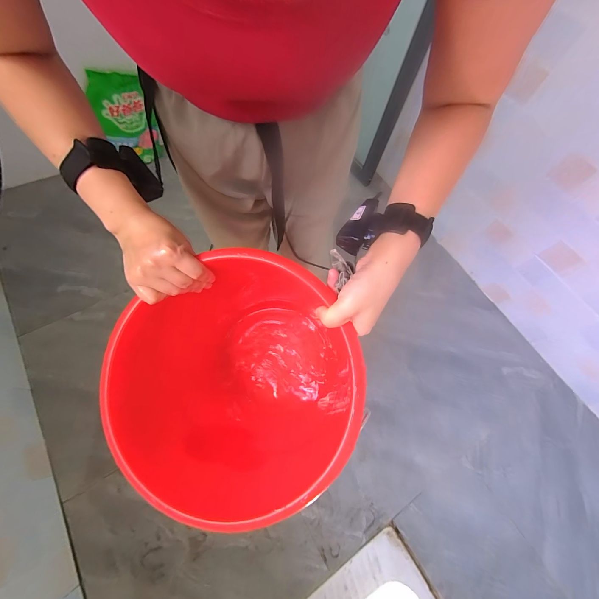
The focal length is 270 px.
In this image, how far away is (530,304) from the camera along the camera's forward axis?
3.528ft

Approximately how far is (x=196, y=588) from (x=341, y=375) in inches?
30.20

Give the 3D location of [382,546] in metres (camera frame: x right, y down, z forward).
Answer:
(0.258, 0.772, 0.849)

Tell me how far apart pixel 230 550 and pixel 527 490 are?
1.003 metres

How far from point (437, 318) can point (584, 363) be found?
51.2 cm

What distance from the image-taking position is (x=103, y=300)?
3.351 ft

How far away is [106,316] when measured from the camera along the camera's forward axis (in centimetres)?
100.2

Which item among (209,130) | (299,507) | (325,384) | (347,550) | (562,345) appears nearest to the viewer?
(299,507)

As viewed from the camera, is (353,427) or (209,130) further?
(209,130)

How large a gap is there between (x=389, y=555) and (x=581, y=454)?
2.636 feet

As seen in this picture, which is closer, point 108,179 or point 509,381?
point 108,179

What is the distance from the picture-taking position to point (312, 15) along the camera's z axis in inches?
6.85

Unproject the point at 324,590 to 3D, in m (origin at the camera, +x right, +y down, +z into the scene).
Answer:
(0.073, 0.858, 0.801)

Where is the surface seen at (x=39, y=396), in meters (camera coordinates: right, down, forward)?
(-0.829, 0.309, 0.864)

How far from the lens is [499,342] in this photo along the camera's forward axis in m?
1.140

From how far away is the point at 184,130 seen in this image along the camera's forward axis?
0.383 meters

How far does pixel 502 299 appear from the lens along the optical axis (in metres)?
1.154

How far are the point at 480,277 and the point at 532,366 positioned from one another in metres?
0.412

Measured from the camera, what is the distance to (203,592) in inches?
29.23

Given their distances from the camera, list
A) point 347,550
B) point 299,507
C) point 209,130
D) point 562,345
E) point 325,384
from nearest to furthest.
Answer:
point 299,507 < point 209,130 < point 325,384 < point 347,550 < point 562,345

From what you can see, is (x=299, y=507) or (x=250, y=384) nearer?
(x=299, y=507)

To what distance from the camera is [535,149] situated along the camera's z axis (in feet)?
2.848

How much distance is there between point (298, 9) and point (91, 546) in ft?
3.957
